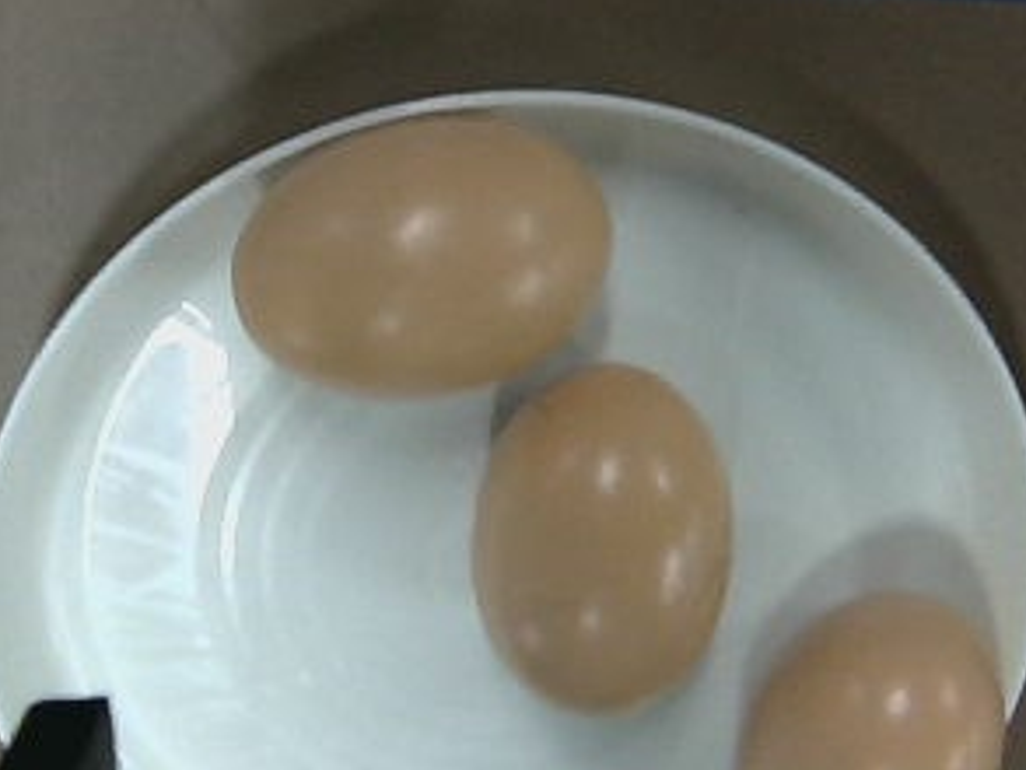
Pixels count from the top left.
**Question:** At what distance from the camera does the plate appear? I need it in cm. No need to be exact. Format: JSON
**Answer:** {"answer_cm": 30}

**Question:** Camera distance of the eggs? I need it in cm. No need to be exact. Format: JSON
**Answer:** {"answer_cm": 26}

**Question:** How wide should I open the fingers to get around one of the eggs? I need it in cm. No need to be exact. Format: JSON
**Answer:** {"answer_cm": 4}

